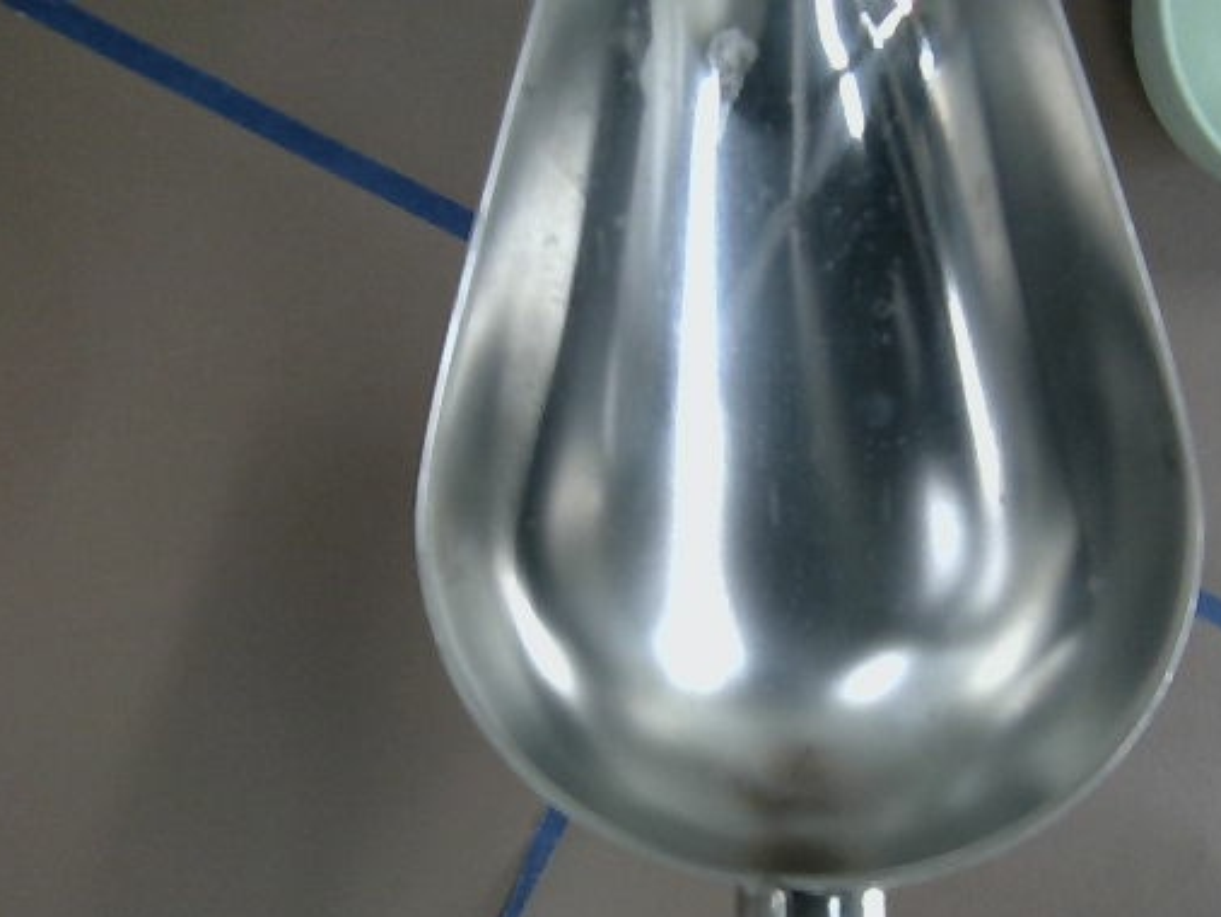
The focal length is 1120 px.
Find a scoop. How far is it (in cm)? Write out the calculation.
Pixel: (809, 488)
Edges: (423, 579), (1195, 579)
Span in pixels = 1195 - 423 = 772 px
Actual span: about 10.3 cm
Depth = focal length * actual span / span in pixels = 1120 * 10.3 / 772 = 14.9 cm
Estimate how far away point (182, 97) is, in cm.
34.7
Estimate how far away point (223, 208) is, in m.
0.354
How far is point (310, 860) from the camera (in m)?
0.401
